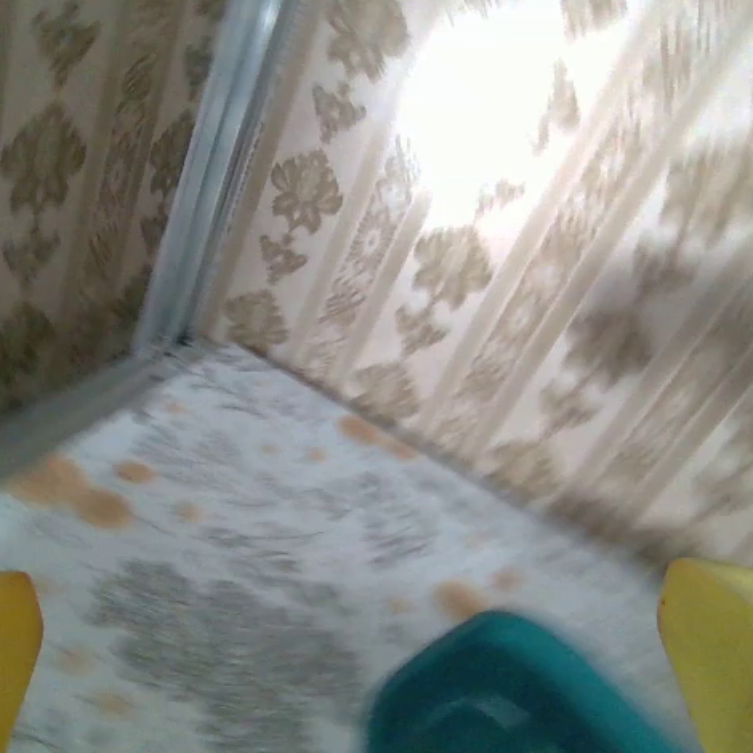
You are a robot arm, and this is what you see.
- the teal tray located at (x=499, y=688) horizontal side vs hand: Right
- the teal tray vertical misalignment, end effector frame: Down by 24 cm
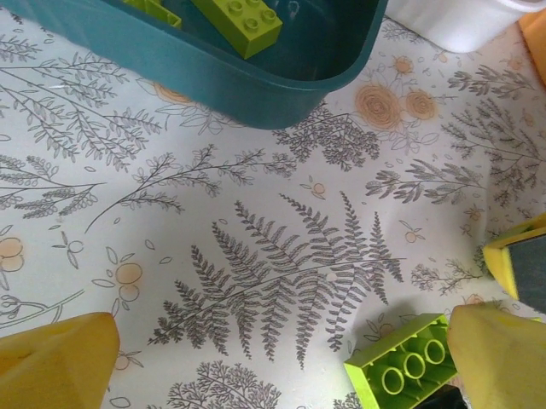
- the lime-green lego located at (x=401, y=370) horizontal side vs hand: Right
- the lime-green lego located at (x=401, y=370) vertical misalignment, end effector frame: Down by 9 cm
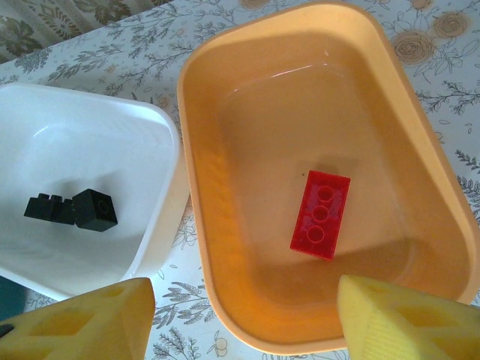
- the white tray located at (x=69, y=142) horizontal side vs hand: Left
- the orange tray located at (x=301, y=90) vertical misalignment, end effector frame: Up by 3 cm
